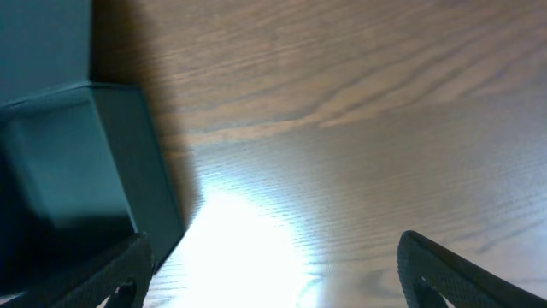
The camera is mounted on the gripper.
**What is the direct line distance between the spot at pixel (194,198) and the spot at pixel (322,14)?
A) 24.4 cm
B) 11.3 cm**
A

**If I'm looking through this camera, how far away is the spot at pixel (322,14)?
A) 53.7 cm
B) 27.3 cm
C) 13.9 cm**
B

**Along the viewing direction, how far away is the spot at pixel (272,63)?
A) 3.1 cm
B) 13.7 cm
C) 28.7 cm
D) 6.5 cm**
C

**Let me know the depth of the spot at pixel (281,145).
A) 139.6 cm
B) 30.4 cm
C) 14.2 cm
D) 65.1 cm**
B

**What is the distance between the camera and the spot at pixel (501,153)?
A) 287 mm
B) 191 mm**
A

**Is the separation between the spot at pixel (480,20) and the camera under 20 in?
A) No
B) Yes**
B

